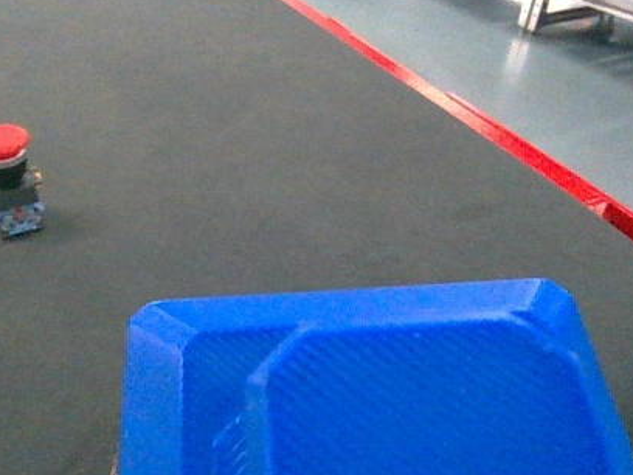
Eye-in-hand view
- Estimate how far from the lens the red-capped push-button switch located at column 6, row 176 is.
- Maybe 42.5 centimeters.
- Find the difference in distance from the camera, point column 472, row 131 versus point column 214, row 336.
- By about 58.7 centimeters.
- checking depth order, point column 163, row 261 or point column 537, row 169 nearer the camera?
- The nearer one is point column 163, row 261.
